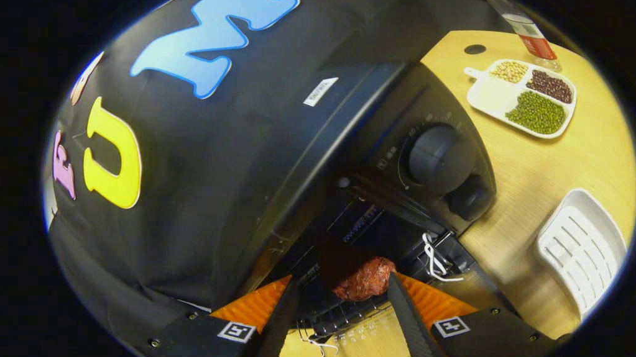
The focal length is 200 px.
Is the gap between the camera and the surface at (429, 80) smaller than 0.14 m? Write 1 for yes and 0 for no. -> 1
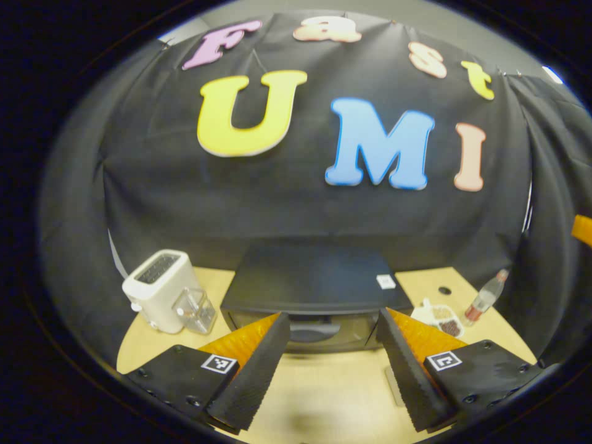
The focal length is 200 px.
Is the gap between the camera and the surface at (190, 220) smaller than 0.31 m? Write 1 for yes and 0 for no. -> 0
